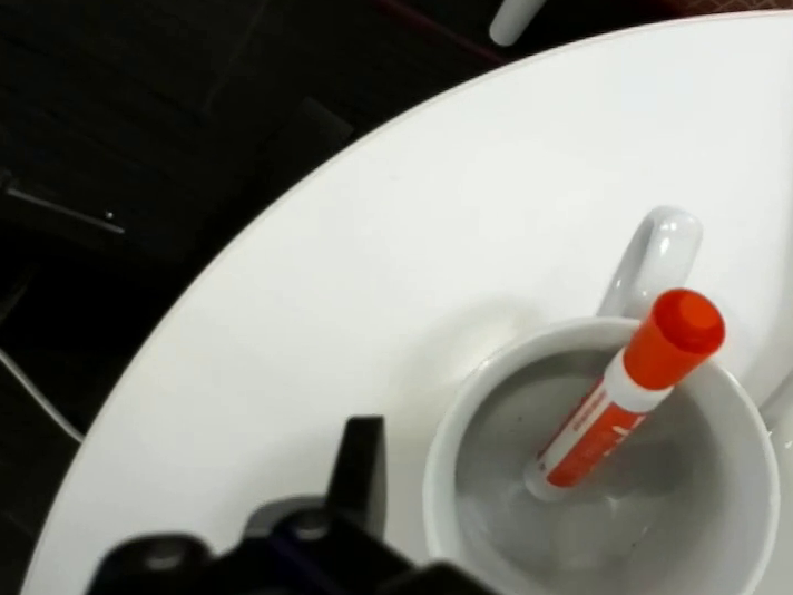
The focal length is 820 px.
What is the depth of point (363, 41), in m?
1.062
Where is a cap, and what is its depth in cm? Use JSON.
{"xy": [678, 339], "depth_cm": 16.2}
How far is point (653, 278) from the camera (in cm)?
23.4
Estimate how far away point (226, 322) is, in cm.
30.5
